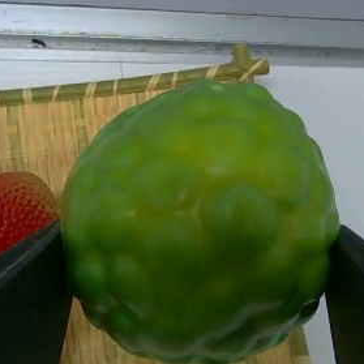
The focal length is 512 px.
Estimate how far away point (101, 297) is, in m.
0.113
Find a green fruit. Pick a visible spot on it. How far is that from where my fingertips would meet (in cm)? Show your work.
Where the fingertips would meet: at (201, 233), depth ≈ 14.9 cm
Green fruit: at (201, 221), depth ≈ 10.4 cm
Forward = object depth − fingertip depth = 10.4 − 14.9 = -4.5 cm
Right of the fingertips ≈ 0.2 cm
Down from the fingertips ≈ -0.8 cm
Total distance = √(forward² + right² + down²) = √((-4.5)² + 0.2² + (-0.8)²) = 4.6 cm
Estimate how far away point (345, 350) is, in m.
0.121
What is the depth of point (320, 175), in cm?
12.2
